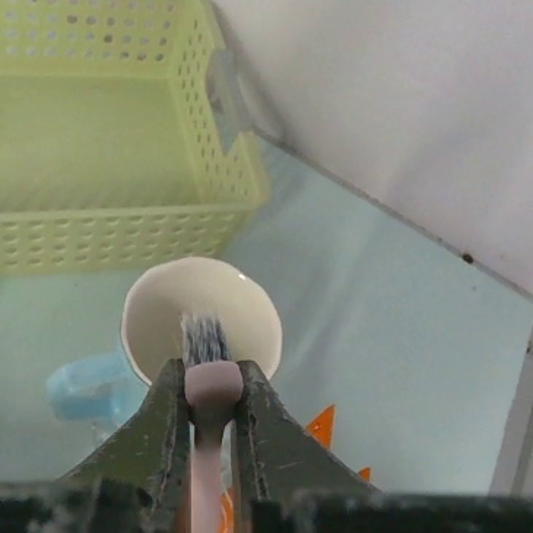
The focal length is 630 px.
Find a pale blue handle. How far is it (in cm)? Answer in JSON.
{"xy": [83, 399], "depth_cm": 32.3}
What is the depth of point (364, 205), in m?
0.538
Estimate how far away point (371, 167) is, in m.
0.542
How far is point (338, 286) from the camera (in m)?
0.490
